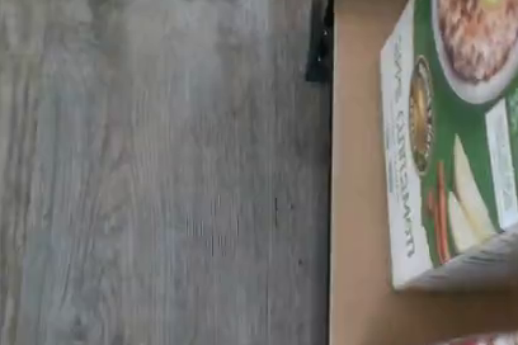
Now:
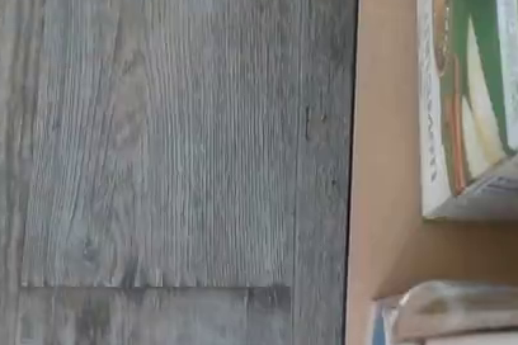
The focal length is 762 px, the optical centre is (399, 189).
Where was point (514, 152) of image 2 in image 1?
[503, 231]
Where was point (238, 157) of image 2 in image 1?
[215, 243]
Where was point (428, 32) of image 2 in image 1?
[402, 140]
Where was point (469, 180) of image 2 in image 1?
[454, 254]
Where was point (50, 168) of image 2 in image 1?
[41, 255]
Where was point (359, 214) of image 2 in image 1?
[339, 288]
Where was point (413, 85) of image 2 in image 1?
[379, 180]
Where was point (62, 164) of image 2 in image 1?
[53, 251]
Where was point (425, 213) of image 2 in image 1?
[397, 284]
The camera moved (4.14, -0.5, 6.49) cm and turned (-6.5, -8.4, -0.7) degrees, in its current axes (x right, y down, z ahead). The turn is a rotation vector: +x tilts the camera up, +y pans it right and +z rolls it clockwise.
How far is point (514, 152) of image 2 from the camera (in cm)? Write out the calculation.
In image 1: (503, 231)
Lens distortion: small
With the camera's turn undone = (503, 231) rotated by (6.5, 8.4, 0.7) degrees = (620, 146)
Disparity in x = 620 − 514 = 106 px
Pixels from centre = 620 − 399 = 221 px
Depth = (focal length × move right − pixels from centre × move ahead) / disparity = (762 × 4.14 − 221 × 6.49) / 106 = (3154.68 − 1434.29) / 106 = 1720.39 / 106 = 16.2 cm
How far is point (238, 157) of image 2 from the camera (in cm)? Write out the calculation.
In image 1: (215, 243)
Lens distortion: small
With the camera's turn undone = (215, 243) rotated by (6.5, 8.4, 0.7) degrees = (330, 155)
Disparity in x = 330 − 238 = 92 px
Pixels from centre = 330 − 399 = -69 px
Depth = (focal length × move right − pixels from centre × move ahead) / disparity = (762 × 4.14 − (-69) × 6.49) / 92 = (3154.68 − (-447.81)) / 92 = 3602.49 / 92 = 39.2 cm
